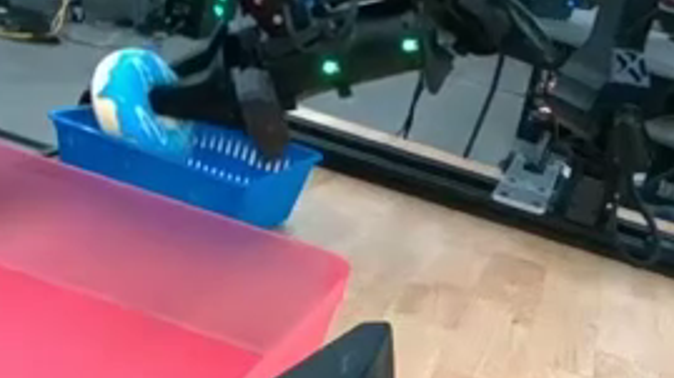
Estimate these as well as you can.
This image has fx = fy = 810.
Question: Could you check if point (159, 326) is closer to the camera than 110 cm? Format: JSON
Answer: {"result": true}

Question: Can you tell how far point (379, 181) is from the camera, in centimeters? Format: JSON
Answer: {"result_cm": 76.7}

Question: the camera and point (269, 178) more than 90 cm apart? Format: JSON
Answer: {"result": false}

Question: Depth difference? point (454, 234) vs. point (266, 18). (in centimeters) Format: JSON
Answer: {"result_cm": 14.0}

